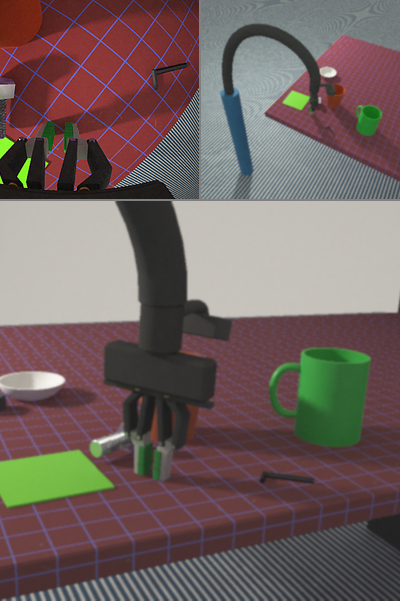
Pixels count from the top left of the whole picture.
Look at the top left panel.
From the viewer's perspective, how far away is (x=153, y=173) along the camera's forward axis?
1.16 meters

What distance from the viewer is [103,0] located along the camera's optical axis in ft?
0.40

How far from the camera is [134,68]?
0.468 feet

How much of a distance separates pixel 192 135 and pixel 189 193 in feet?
3.90

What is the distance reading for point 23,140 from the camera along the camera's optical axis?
93mm

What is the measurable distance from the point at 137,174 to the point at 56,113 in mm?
1253

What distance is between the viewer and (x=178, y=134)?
1.10 metres

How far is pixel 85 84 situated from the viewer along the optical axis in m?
0.14

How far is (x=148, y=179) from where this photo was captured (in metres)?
1.17

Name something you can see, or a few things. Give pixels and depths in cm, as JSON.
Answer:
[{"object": "hex key", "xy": [165, 71], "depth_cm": 14.4}]

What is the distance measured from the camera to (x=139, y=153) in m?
0.17

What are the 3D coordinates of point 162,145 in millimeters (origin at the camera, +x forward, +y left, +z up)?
(1089, -554, -384)

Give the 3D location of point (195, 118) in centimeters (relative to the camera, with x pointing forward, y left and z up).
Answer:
(110.7, -92.0, -17.1)
